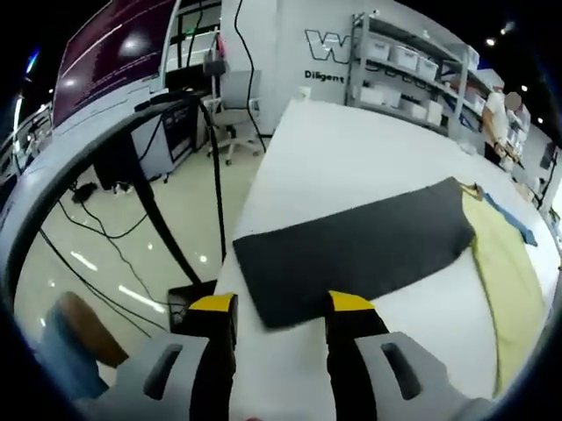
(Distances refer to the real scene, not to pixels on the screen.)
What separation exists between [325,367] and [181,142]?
6.994 feet

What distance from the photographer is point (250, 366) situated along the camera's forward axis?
0.296 ft

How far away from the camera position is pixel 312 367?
3.58 inches

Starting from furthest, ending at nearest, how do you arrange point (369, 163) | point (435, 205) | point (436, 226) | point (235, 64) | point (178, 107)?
point (235, 64), point (178, 107), point (369, 163), point (435, 205), point (436, 226)

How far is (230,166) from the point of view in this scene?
1812 mm

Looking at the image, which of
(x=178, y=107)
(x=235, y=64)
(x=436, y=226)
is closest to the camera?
(x=436, y=226)

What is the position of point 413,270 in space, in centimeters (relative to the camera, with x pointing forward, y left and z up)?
(14.6, -12.8, -6.0)

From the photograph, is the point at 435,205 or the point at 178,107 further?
the point at 178,107

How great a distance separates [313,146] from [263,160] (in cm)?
11.5

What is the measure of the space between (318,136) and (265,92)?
205.5 cm

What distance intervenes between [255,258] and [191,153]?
2.308m

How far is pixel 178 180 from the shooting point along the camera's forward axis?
160.7 centimetres

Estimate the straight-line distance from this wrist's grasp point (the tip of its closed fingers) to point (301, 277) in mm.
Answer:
26

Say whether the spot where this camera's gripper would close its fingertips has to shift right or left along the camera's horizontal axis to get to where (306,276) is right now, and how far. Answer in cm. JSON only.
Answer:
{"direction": "right", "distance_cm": 2.0}

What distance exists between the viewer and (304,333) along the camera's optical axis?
0.111 metres

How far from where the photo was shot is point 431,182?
284 mm

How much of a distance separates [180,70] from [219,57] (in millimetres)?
892

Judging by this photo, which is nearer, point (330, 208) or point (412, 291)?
point (412, 291)

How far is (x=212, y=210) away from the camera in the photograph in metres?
1.330

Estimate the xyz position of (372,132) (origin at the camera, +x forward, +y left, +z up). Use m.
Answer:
(0.489, -0.269, 0.239)

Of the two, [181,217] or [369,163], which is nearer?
[369,163]

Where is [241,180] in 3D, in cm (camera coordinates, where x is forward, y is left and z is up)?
(162.1, 39.0, 26.7)

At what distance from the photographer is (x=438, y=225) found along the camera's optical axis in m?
0.194

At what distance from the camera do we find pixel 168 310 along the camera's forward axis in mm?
743

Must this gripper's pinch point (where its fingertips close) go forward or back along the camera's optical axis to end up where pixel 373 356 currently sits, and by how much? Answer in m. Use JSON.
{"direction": "back", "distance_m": 0.077}

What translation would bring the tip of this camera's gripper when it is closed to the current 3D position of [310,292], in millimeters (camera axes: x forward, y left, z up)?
(11, -23, -14)
